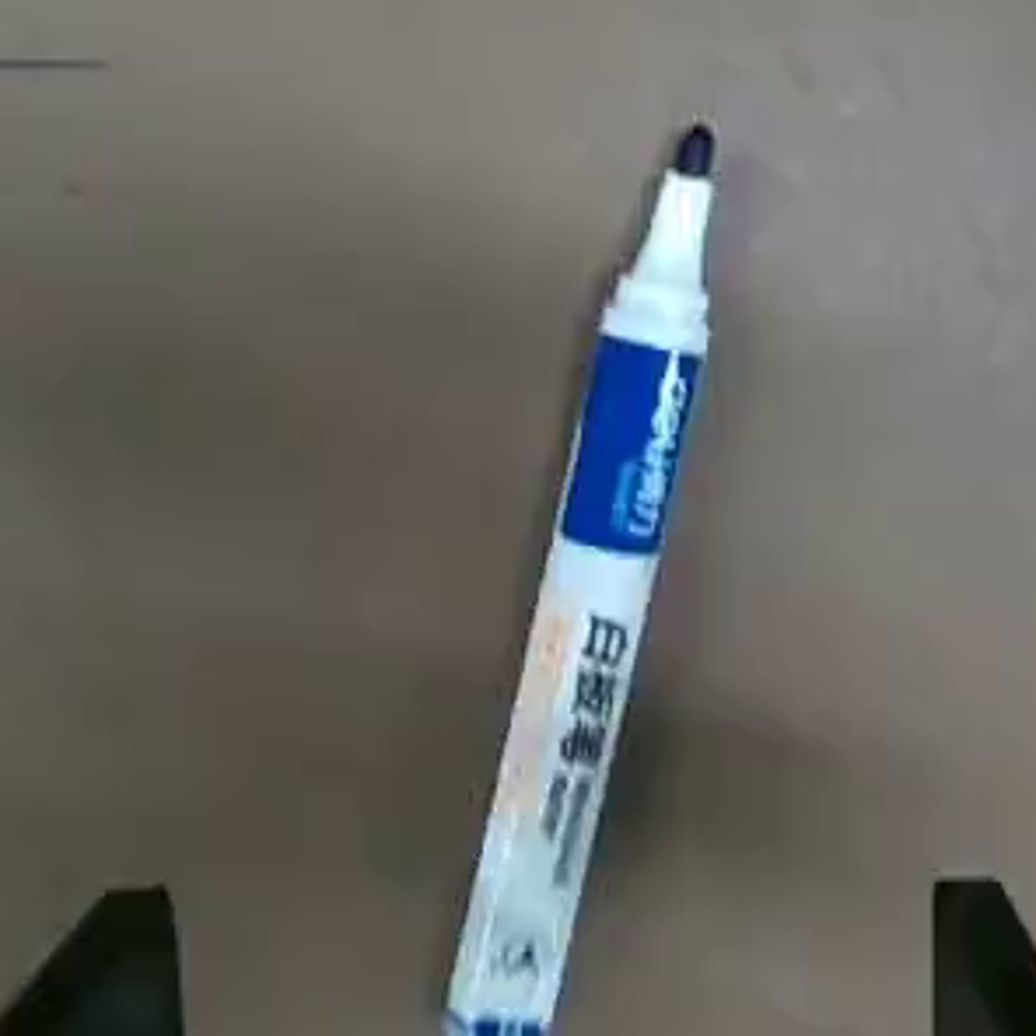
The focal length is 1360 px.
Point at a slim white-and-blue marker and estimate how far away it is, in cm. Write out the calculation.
Position in the image: (579, 631)
Edges: (541, 592), (650, 617)
Apparent size = √((650 - 541)² + (617 - 592)²) = 112 px
Real size ≈ 1.5 cm
Distance = focal length · real size / apparent size = 1360 · 1.5 / 112 = 18.2 cm
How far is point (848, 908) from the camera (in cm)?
20.1
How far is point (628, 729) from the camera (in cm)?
19.8
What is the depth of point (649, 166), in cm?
18.9
